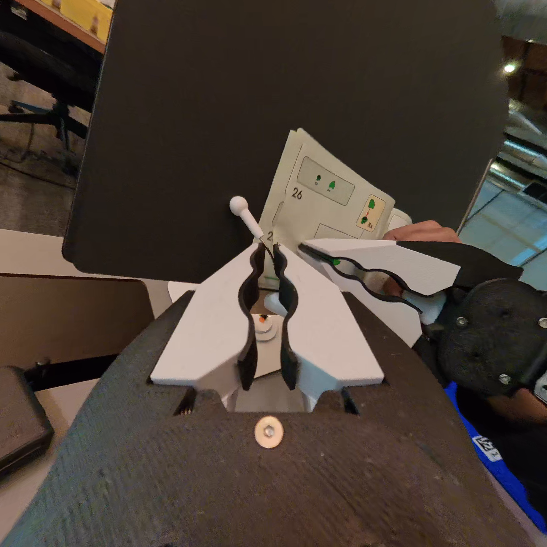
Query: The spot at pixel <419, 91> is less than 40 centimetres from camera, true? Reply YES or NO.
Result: YES.
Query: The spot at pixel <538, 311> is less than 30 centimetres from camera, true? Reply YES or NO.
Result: YES.
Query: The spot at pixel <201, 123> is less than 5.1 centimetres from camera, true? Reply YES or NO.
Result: NO.
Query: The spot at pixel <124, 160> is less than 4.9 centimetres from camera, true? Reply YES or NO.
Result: NO.
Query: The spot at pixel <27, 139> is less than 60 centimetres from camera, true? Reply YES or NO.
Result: NO.
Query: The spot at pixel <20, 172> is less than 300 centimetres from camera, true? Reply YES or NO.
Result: YES.
